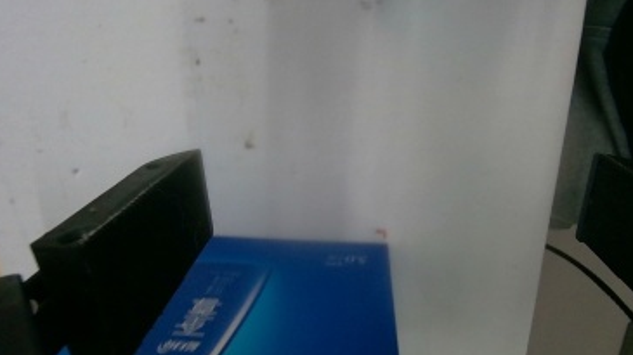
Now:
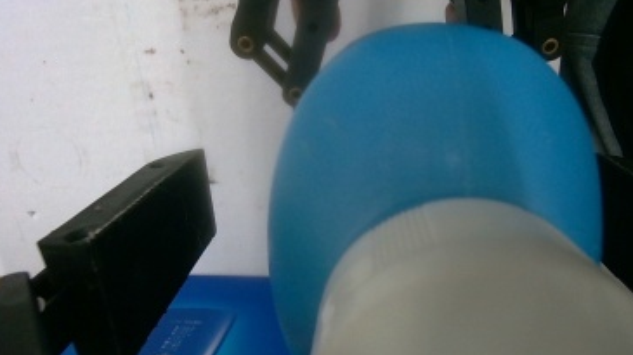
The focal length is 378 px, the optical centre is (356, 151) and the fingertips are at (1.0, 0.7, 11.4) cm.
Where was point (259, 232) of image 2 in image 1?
[295, 197]
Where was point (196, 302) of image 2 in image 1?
[233, 258]
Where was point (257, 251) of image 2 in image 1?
[293, 215]
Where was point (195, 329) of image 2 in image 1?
[234, 280]
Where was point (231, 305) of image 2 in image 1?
[267, 262]
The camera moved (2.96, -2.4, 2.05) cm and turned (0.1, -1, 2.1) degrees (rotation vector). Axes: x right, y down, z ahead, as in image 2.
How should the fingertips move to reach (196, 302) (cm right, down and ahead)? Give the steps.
In image 1: (233, 258)
Lens distortion: small
Corrected for the turn = (233, 258) rotated by (-0.1, 1, -2.1) degrees = (244, 262)
Parallax in x = 244 − 196 = 48 px
Pixels from centre = 244 − 356 = -112 px
Depth = (focal length × move right − pixels from centre × move ahead) / parallax = (378 × 2.96 − (-112) × 2.05) / 48 = (1118.88 − (-229.6)) / 48 = 1348.48 / 48 = 28.1 cm
Right of the camera ≈ -11.9 cm
Down from the camera ≈ 11.4 cm
Offset = (right, down, depth) − fingertips = (-11.9, 11.4, 28.1) − (1.0, 0.7, 11.4) = (-12.9, 10.7, 16.7) cm
Between the fingers? no
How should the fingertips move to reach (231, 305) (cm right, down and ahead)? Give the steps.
In image 1: (267, 262)
Lens distortion: small
Corrected for the turn = (267, 262) rotated by (-0.1, 1, -2.1) degrees = (278, 265)
Parallax in x = 278 − 231 = 47 px
Pixels from centre = 278 − 356 = -78 px
Depth = (focal length × move right − pixels from centre × move ahead) / parallax = (378 × 2.96 − (-78) × 2.05) / 47 = (1118.88 − (-159.9)) / 47 = 1278.78 / 47 = 27.2 cm
Right of the camera = (x − centre x) × depth / focal length = (231 − 356) × 27.2 / 378 = -9.0 cm
Down from the camera = (y − centre y) × depth / focal length = (305 − 151) × 27.2 / 378 = 11.1 cm
Offset = (right, down, depth) − fingertips = (-9.0, 11.1, 27.2) − (1.0, 0.7, 11.4) = (-10.0, 10.4, 15.8) cm
Between the fingers? no
